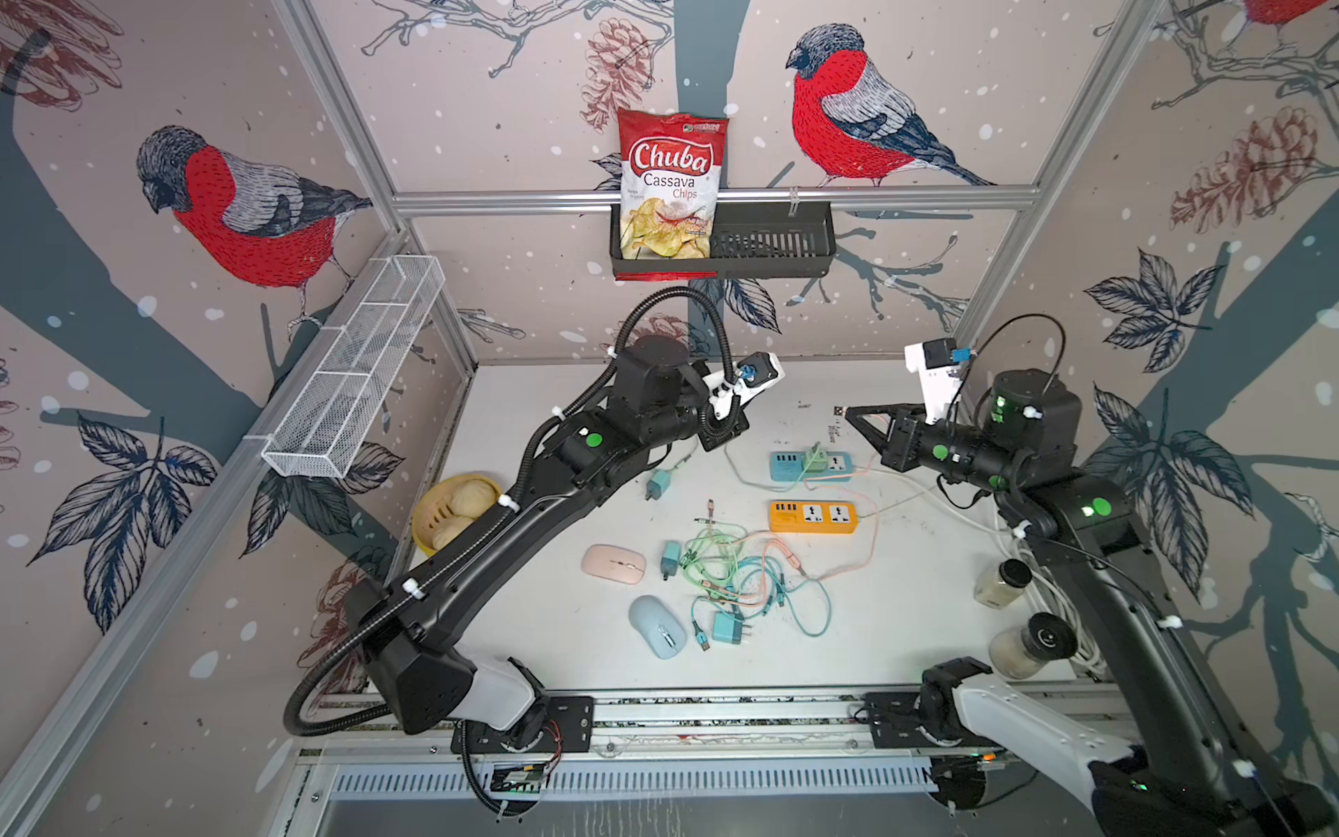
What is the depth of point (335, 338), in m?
0.767
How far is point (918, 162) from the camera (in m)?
0.932
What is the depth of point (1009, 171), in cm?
93.0
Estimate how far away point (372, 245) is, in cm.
93.9
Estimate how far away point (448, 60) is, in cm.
80.5
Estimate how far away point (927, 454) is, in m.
0.548
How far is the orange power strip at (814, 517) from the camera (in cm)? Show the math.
Endpoints: (768, 517), (859, 517)
Physical size ≈ 16.8 cm
Size in pixels = 859 - 768 = 91 px
Focal length ≈ 510 px
Depth = focal length · physical size / size in pixels = 510 · 16.8 / 91 = 94.2 cm
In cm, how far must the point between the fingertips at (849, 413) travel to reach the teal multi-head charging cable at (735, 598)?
40.1
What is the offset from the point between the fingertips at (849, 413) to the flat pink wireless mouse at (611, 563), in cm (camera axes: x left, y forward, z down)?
33.4, 24.2, 26.5
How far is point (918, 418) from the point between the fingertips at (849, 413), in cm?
11.4
